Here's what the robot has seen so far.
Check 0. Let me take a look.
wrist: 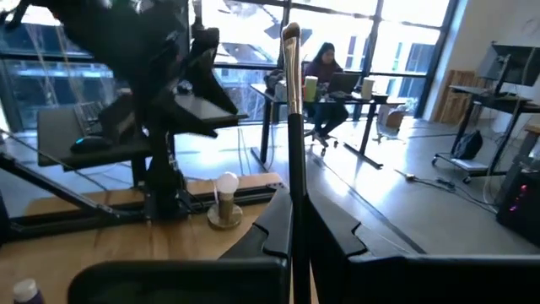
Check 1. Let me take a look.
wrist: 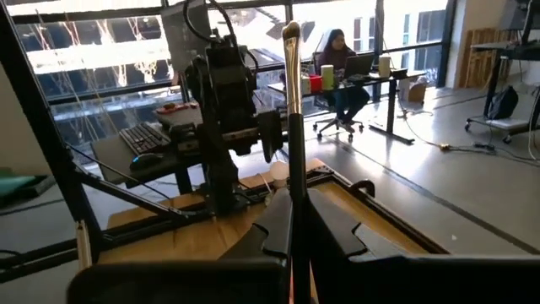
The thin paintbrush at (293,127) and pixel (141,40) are twelve feet apart.
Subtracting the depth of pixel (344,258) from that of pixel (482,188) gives seven feet.
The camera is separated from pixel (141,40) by ten feet.
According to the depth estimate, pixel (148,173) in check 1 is three feet from the camera.
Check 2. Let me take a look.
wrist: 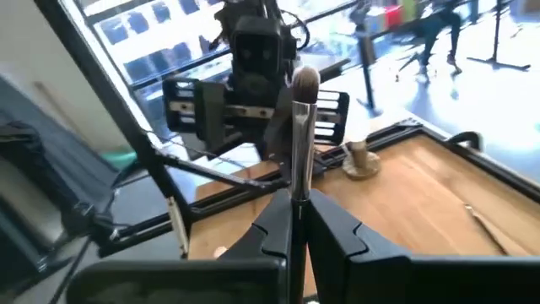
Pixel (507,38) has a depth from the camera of ten feet.
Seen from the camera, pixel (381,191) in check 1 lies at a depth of eight feet.
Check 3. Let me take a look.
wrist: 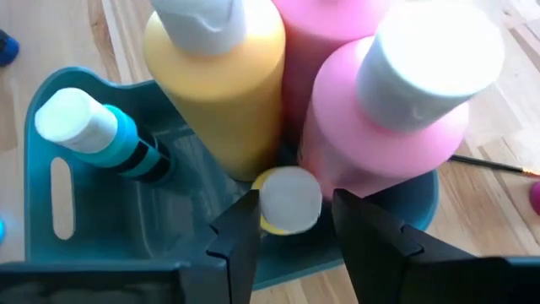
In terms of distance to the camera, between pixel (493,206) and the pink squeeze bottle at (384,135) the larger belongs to pixel (493,206).
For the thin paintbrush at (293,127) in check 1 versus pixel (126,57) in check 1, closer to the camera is the thin paintbrush at (293,127) in check 1.
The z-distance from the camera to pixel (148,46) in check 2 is eleven feet.
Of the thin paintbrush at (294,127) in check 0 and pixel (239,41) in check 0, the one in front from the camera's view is the thin paintbrush at (294,127) in check 0.
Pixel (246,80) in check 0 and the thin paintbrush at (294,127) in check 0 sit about twelve feet from each other.
